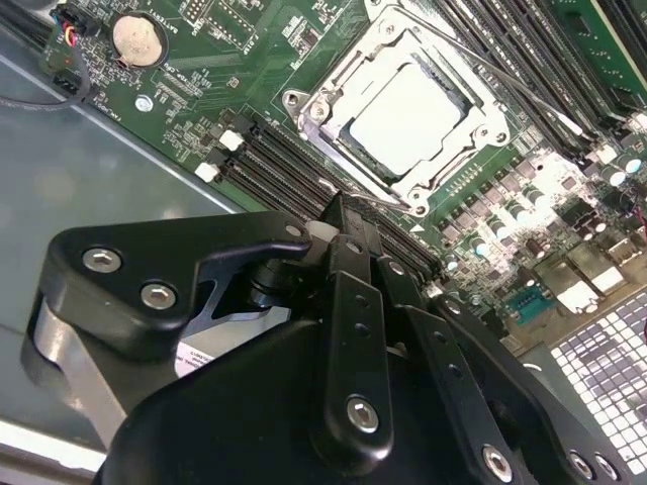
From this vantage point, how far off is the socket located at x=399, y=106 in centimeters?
19 centimetres
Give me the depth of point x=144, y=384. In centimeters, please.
7 centimetres
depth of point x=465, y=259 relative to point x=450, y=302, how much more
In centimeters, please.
13 centimetres
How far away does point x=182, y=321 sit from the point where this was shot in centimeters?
7 centimetres
